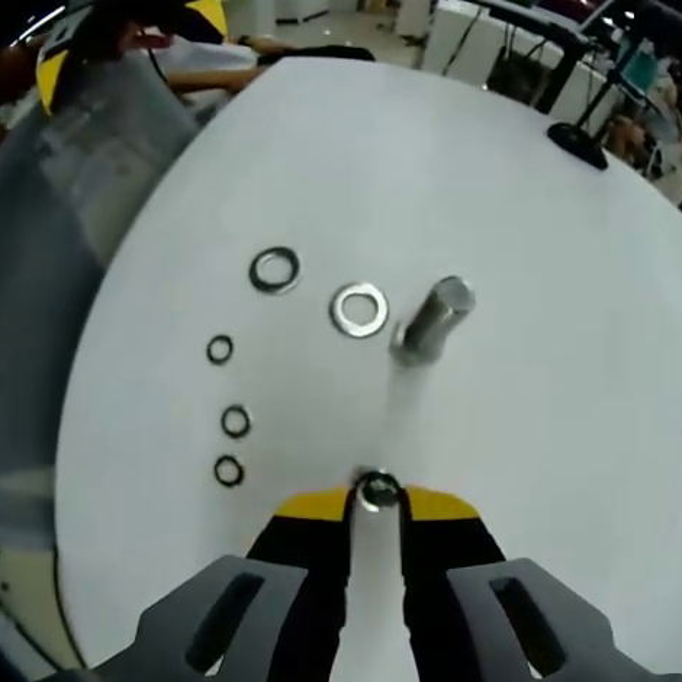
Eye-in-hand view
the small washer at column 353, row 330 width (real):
35 millimeters
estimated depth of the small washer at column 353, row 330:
182 millimeters
